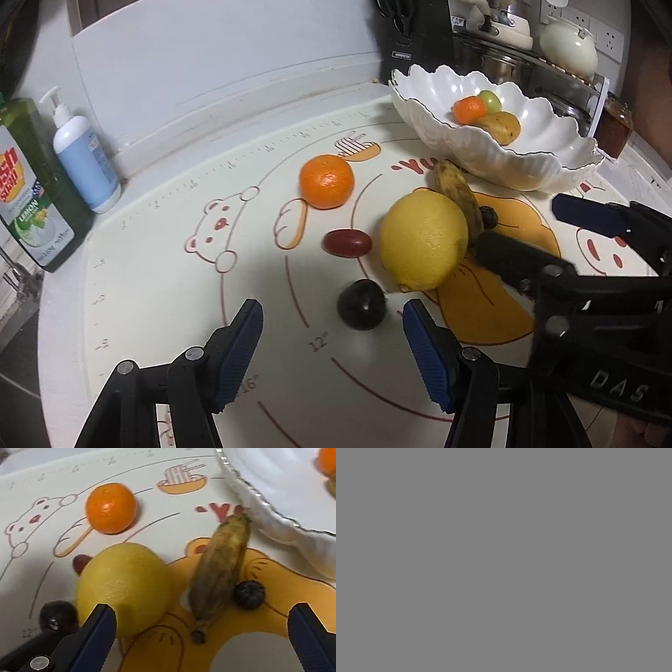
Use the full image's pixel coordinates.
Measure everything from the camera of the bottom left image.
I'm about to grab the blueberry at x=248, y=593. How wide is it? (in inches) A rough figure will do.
That'd be about 1 in.
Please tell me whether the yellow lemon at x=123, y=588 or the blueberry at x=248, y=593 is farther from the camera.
The blueberry, it's more distant.
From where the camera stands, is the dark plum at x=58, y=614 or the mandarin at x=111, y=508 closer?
Closer: the dark plum
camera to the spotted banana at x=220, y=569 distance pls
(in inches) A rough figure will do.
It's 7 in away.
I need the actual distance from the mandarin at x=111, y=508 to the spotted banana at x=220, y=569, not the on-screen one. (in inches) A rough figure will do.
4 in
